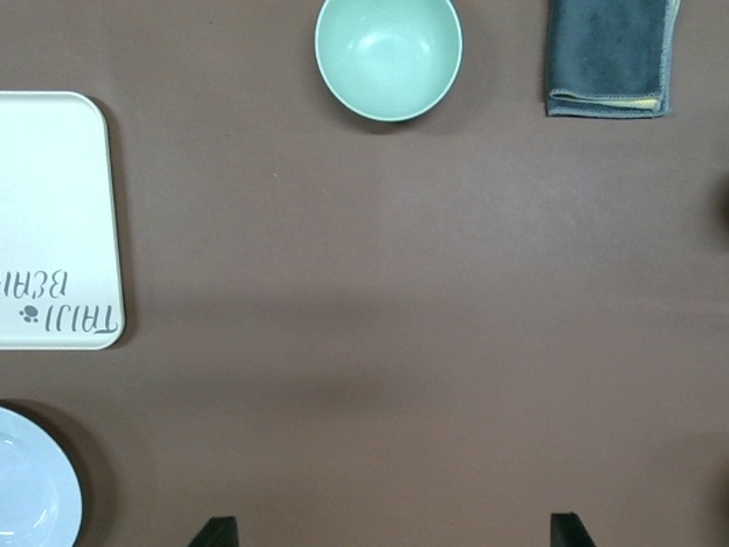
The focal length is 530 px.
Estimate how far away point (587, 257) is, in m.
0.558
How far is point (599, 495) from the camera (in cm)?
60.0
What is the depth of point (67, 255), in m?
0.562
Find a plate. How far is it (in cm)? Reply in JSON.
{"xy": [34, 484], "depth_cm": 59.4}
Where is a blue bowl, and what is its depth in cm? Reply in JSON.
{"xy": [387, 54], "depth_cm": 51.8}
